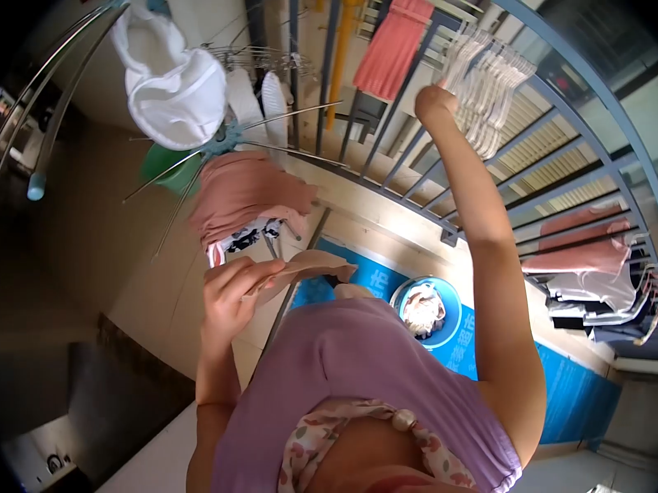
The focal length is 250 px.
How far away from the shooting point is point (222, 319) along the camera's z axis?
23.8cm

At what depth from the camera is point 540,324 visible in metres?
1.378

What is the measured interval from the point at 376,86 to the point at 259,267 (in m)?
0.470

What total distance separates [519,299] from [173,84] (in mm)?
505

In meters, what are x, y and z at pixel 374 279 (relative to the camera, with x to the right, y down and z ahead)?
(0.254, 0.185, 1.384)

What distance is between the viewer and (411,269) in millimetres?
1408

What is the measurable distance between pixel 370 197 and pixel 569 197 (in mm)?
990

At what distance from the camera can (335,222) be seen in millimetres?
1419

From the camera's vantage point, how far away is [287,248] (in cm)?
139.2

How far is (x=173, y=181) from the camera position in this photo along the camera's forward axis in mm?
1102

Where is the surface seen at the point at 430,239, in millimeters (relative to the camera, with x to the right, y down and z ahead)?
(578, -44, 1373)

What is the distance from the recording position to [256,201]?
0.539m

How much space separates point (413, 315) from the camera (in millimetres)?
1099

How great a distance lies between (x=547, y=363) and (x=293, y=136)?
8.547 ft

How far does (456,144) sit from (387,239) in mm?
1120

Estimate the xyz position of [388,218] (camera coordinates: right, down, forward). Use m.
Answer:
(0.323, -0.154, 1.356)

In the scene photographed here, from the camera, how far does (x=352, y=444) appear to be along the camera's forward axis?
0.152m

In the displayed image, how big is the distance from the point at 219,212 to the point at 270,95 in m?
0.331
